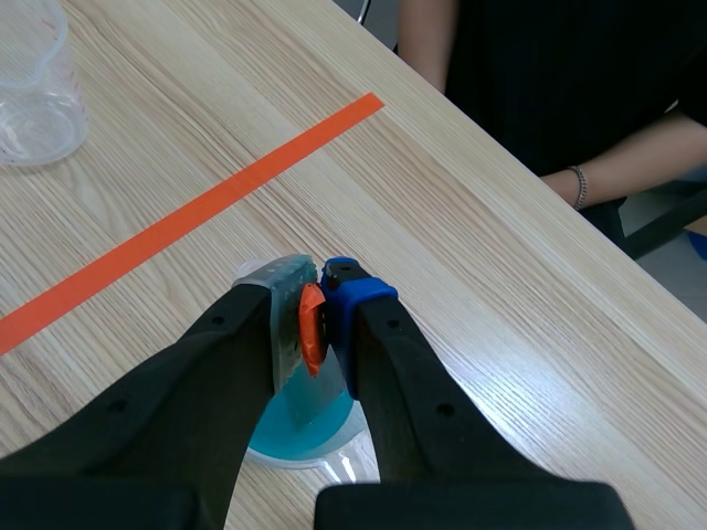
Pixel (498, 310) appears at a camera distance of 34.5 cm.
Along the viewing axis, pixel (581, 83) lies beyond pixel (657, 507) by 20.6 cm.
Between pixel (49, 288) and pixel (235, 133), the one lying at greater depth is pixel (235, 133).
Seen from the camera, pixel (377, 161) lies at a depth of 37.9 cm.
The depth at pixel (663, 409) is 34.3 cm.
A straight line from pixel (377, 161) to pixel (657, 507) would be 33.9 cm long.
